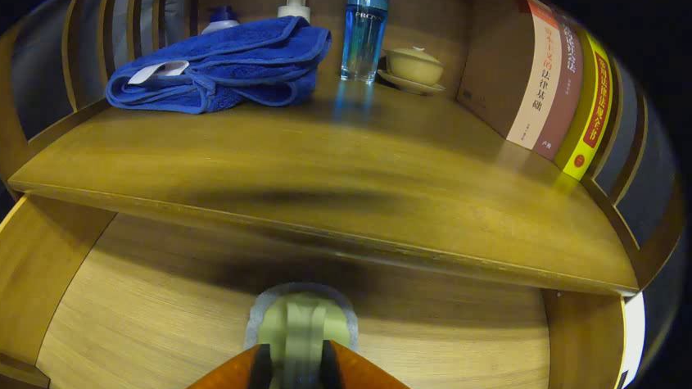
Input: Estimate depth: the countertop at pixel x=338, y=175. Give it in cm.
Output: 13.0 centimetres.
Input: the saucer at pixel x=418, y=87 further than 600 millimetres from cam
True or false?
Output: False.
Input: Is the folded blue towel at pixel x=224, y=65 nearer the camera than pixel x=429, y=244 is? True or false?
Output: False.
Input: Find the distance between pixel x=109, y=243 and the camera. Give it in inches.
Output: 7.3 inches.
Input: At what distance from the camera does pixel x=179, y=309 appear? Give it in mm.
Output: 155 millimetres.
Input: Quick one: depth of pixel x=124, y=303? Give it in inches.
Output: 5.6 inches.
